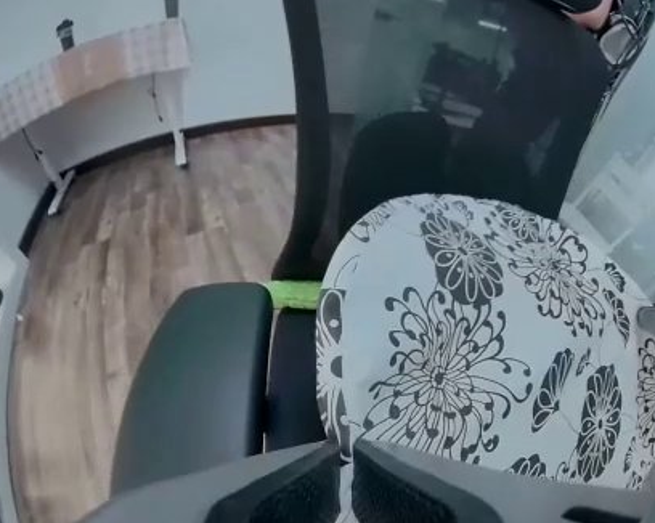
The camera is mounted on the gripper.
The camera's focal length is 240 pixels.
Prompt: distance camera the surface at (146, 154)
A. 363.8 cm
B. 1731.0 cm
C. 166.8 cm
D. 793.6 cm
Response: C

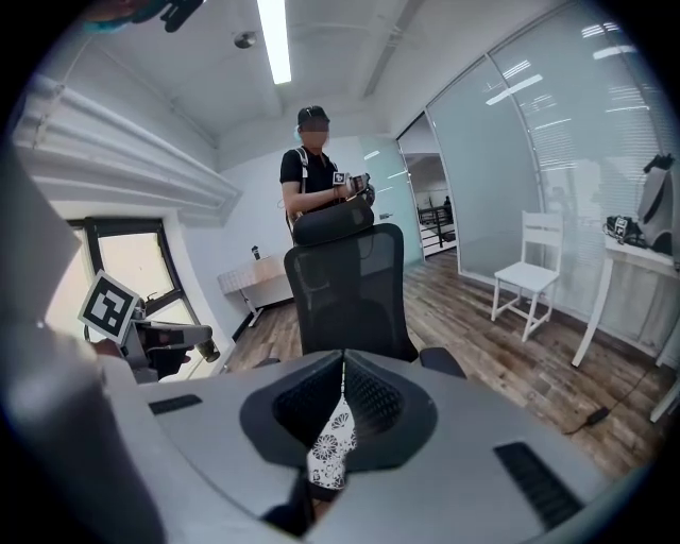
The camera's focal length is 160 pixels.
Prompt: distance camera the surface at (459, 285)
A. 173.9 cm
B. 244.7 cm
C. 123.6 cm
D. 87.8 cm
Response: A

